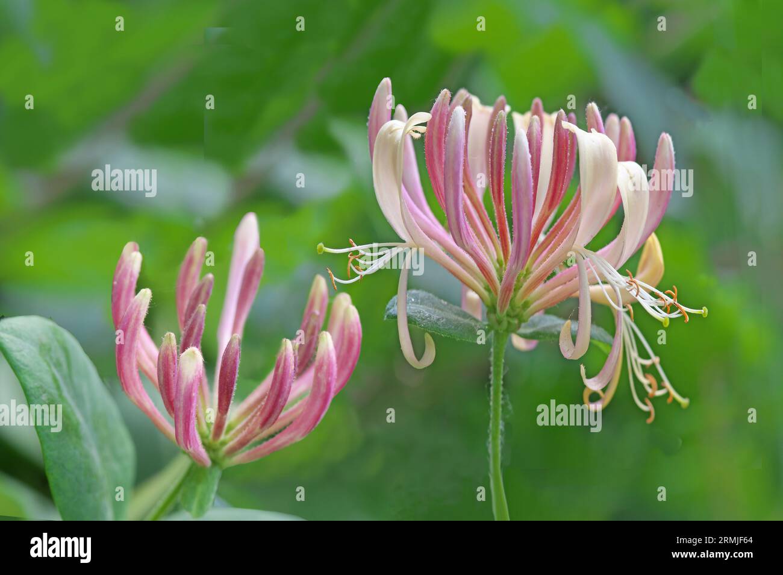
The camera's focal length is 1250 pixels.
**Question:** Give the 3D distance separating the curved white petal at column 391, row 169 and the cream colored petal at column 594, row 181. Roughly is fine.
**Answer:** 4 cm

**Question:** Longest side of the pink petal at column 517, row 217 — how long? Roughly is fine.
**Answer:** 4 cm

**Question:** Please tell me the depth of the cream colored petal at column 594, row 181 as seen from the camera. Roughly is fine.
**Answer:** 27 cm

